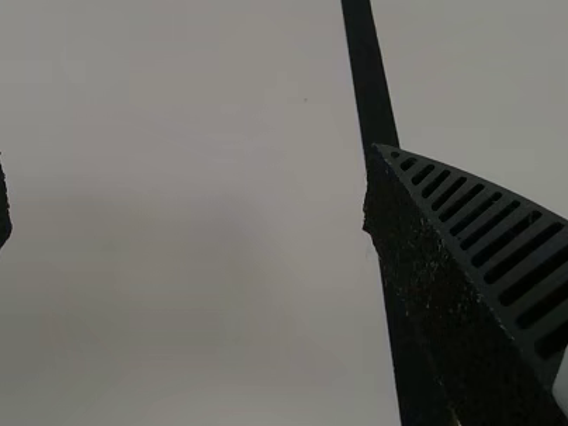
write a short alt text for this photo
slotted dark gripper finger over a pale surface
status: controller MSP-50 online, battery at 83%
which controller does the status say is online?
MSP-50
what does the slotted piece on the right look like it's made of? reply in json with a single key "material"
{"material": "plastic or rubber"}
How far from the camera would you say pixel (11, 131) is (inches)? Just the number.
14
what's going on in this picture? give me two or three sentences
a pale, mostly empty surface fills most of the view, with a dark strip running down it right of center. a dark, slotted, tapering piece, probably one of the gripper's fingers, reaches in from the right. there's also a bit of something dark at the left edge.
